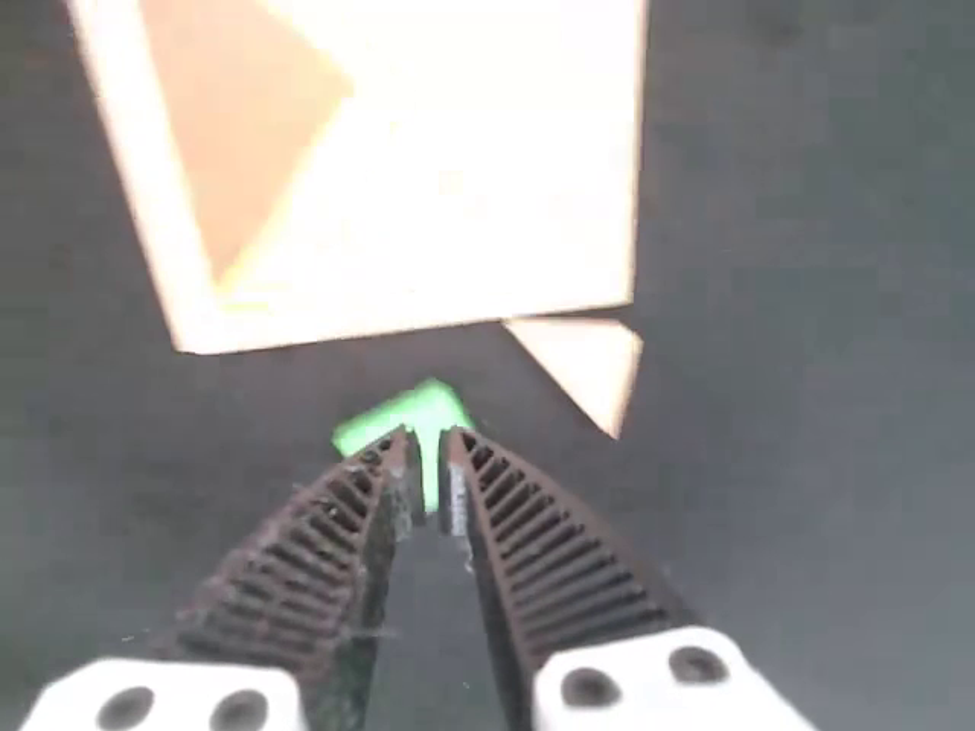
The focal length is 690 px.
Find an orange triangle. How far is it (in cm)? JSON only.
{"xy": [229, 122], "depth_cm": 17.1}
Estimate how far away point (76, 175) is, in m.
0.175
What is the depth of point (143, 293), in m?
0.190
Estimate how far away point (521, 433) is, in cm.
22.8
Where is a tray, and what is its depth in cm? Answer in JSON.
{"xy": [412, 317], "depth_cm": 20.2}
